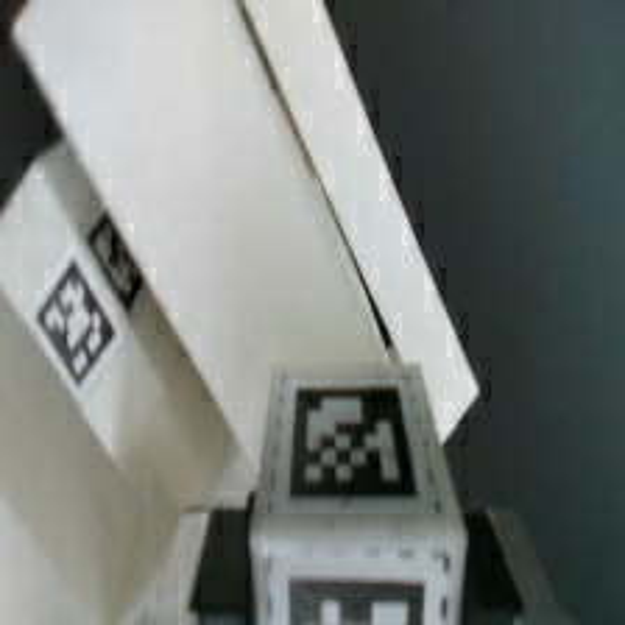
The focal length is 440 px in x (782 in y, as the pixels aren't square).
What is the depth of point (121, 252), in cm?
18.1
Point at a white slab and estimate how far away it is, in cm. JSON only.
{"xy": [297, 37], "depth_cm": 15.3}
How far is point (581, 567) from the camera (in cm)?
25.0
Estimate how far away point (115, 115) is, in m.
0.08
